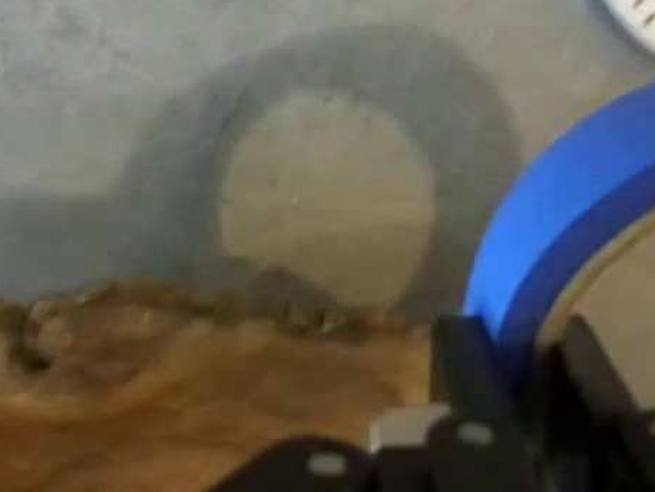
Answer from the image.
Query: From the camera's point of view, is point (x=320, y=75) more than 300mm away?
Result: no
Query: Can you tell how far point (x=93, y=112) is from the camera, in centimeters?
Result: 25.1cm
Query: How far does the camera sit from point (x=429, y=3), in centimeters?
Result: 25.1cm
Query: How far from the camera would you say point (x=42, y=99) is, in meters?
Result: 0.247m
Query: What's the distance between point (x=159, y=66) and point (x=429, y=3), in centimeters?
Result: 6.5cm
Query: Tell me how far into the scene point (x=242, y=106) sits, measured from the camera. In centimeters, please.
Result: 25.7cm
